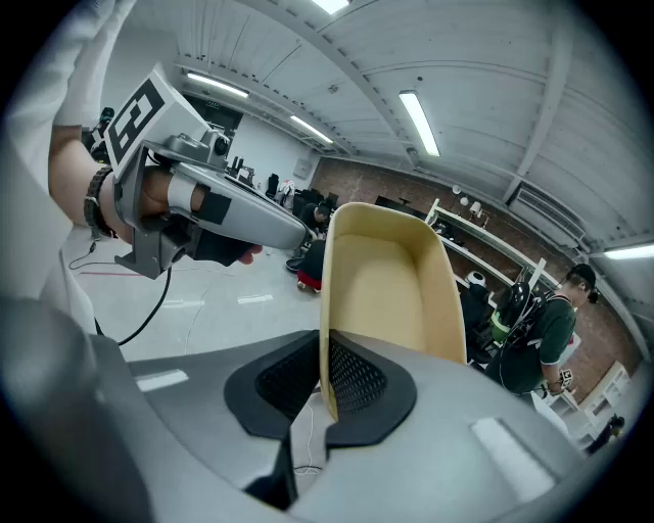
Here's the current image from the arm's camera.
**Tell me the distance between the point at (266, 317) and the point at (454, 262). I need it in cm. Answer in a sentence.**
The segment joining the point at (266, 317) and the point at (454, 262) has a length of 313 centimetres.

**Which sits in front relative to the camera, the point at (277, 273) or the point at (228, 332)? Answer in a sentence.**
The nearer to the camera, of the point at (277, 273) and the point at (228, 332), is the point at (228, 332).

**For this image, determine the depth of the point at (445, 149). I need it in cm. Answer in a sentence.**
The point at (445, 149) sits 188 centimetres from the camera.

